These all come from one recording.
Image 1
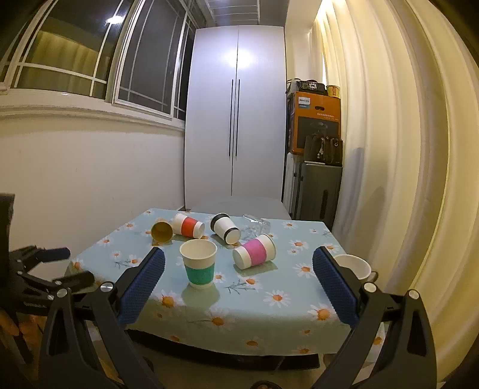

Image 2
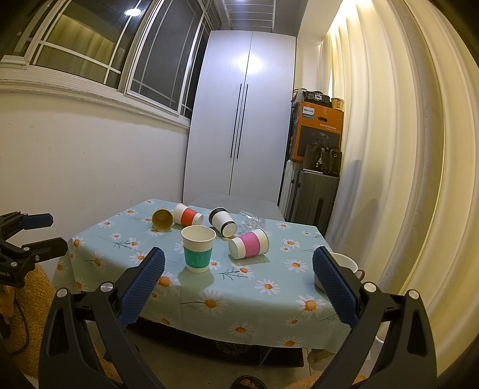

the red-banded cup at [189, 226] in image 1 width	7 cm
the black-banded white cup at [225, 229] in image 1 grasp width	6 cm
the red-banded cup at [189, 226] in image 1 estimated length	11 cm
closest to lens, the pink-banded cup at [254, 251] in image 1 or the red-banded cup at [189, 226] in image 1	the pink-banded cup
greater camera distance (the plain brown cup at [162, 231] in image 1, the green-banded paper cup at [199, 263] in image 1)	the plain brown cup
